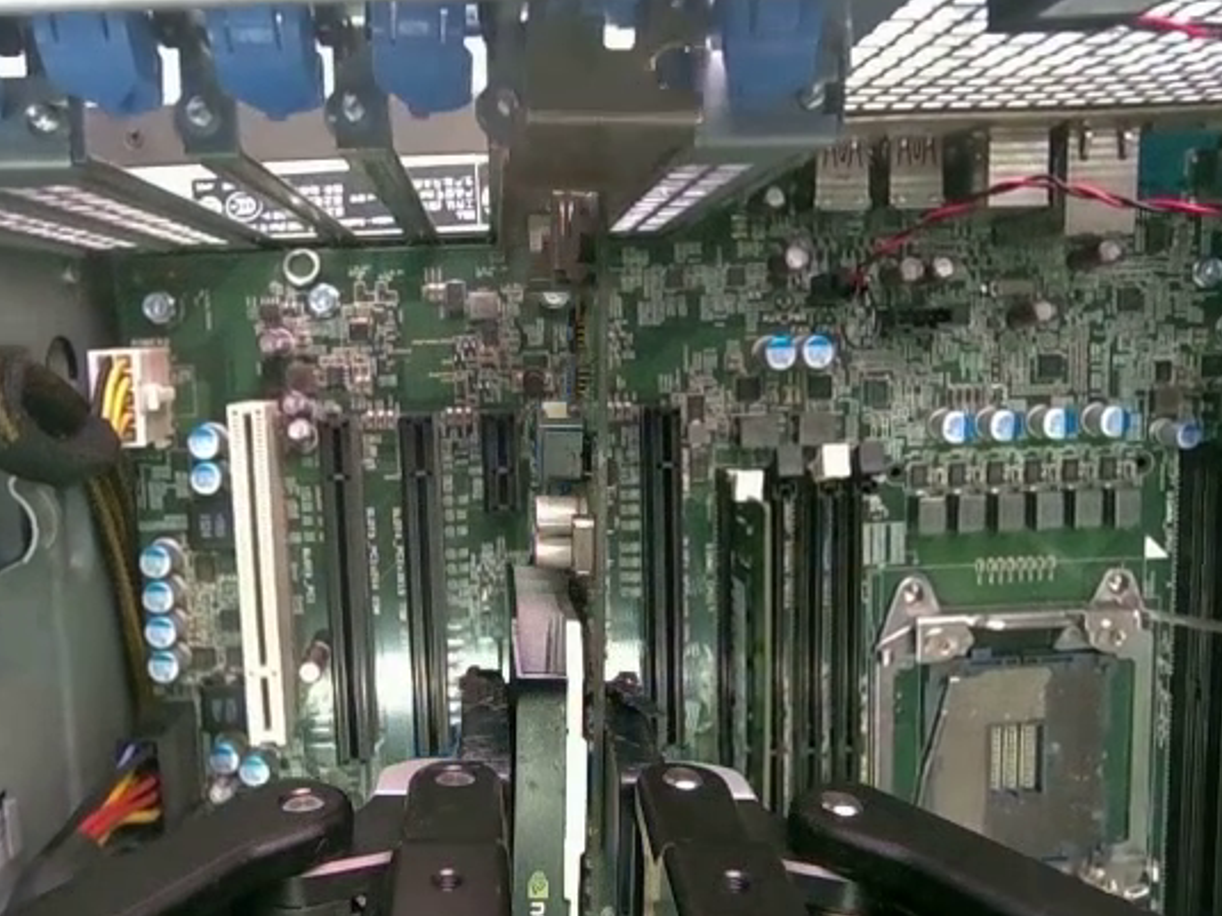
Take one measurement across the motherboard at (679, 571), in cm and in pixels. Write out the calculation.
Physical span ≈ 27.6 cm
Edges: (147, 615), (1187, 530)
Span in the image = sqrt((1187 - 147)^2 + (615 - 530)^2) = 1043 px
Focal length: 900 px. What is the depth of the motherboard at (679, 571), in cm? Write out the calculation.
Distance = focal length * physical span / span in the image = 900 * 27.6 / 1043 = 23.8 cm
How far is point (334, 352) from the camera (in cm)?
23.0
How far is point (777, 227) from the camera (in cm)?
22.9
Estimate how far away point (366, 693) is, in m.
0.235
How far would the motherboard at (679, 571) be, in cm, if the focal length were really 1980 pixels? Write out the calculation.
Distance = focal length * physical span / span in the image = 1980 * 27.6 / 1043 = 52.4 cm
